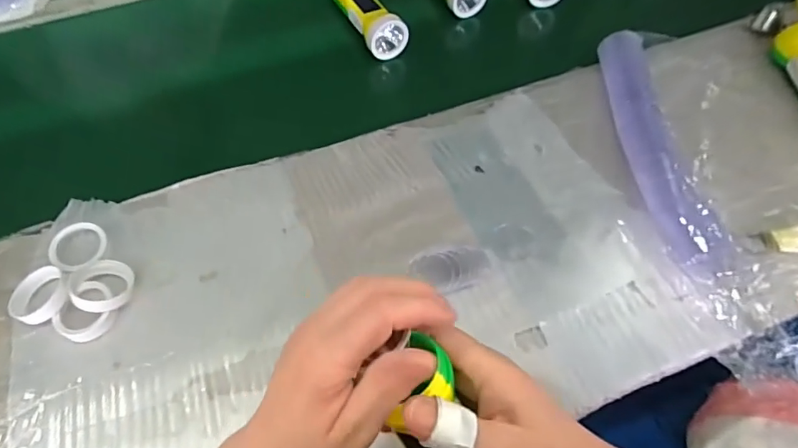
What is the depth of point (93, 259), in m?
0.436
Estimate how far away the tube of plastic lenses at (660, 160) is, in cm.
47.8
